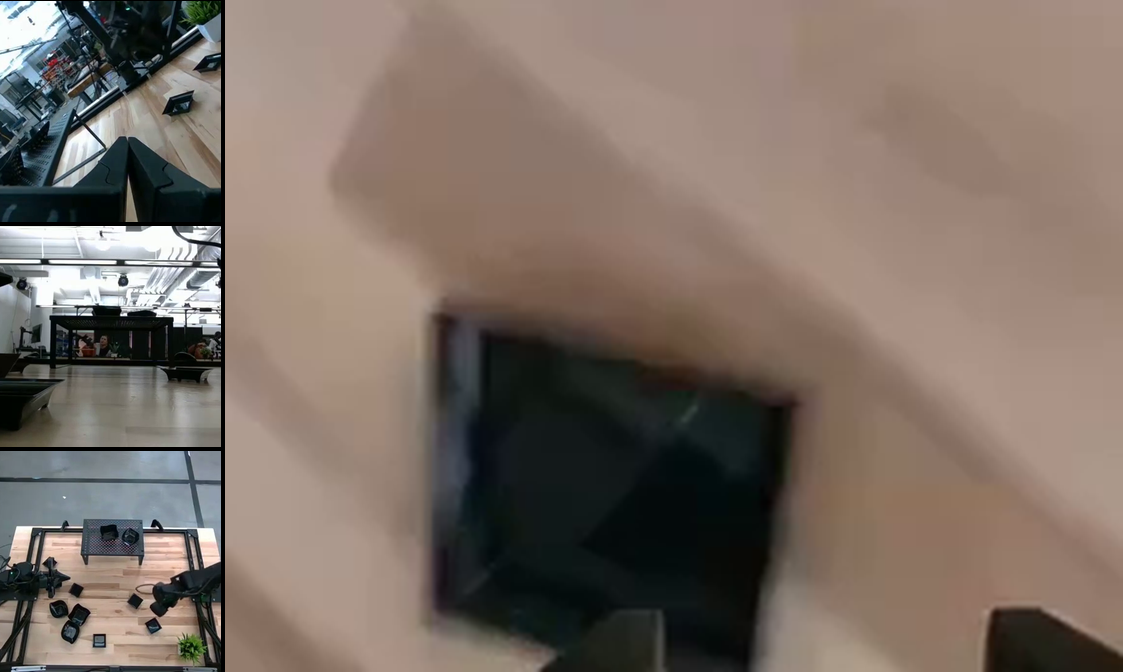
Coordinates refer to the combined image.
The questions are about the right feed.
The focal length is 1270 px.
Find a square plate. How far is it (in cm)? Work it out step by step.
Location: (612, 502)
Edge pixels: (431, 466), (773, 558)
Size in pixels = sqrt((773 - 431)^2 + (558 - 466)^2) = 354 px
Actual size: about 6.7 cm
Distance from the camera = focal length * actual size / size in pixels = 1270 * 6.7 / 354 = 24.0 cm
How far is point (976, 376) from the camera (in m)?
0.195
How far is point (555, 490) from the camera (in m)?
0.228
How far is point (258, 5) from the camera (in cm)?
20.9
